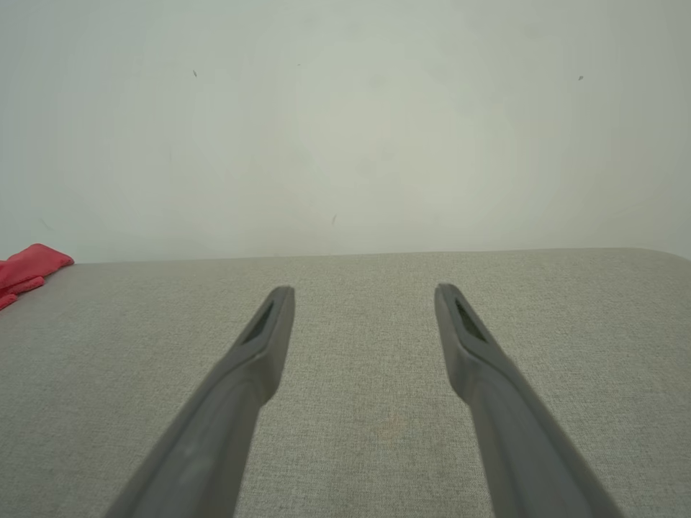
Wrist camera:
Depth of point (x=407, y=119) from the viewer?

54.7cm

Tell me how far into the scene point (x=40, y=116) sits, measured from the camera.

64.7cm

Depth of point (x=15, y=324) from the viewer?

40.9cm

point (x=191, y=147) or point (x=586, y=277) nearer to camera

point (x=586, y=277)

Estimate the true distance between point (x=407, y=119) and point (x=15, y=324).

56.3cm

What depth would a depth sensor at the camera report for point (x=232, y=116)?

59.3cm

